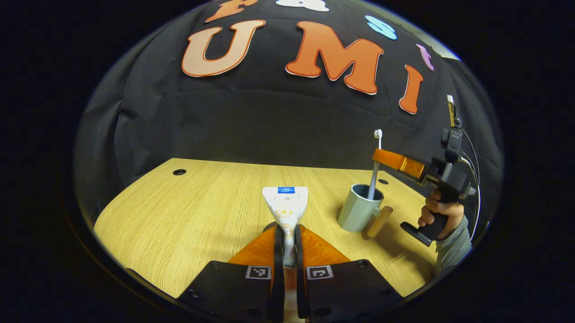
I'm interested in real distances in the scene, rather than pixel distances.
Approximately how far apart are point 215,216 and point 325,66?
0.661 m

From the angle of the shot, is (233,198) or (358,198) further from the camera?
(233,198)

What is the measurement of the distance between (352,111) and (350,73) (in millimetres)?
189

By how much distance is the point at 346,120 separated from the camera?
0.548 m

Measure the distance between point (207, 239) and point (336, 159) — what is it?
0.622 m

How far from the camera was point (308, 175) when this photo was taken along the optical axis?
1.987ft

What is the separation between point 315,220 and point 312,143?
1.236ft

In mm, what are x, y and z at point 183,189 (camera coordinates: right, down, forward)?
(-347, 88, 382)

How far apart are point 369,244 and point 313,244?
28.7 cm

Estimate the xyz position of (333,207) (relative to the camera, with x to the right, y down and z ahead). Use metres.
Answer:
(0.144, 0.148, 0.410)

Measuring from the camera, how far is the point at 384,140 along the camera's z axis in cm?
61.9

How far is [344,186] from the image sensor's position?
552 mm

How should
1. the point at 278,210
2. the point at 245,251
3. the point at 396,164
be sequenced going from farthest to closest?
the point at 396,164, the point at 278,210, the point at 245,251

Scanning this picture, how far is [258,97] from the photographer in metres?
0.469

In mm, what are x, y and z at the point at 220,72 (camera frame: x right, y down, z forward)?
(-247, -394, 384)

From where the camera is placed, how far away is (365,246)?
25.5 cm

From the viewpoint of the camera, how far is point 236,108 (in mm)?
486

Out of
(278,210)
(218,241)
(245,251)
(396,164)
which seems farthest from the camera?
(218,241)

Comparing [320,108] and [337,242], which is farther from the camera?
[320,108]

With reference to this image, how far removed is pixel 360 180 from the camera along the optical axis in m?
0.615

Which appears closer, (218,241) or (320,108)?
(218,241)

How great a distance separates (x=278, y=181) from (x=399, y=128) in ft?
2.304

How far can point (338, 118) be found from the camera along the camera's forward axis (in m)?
0.544
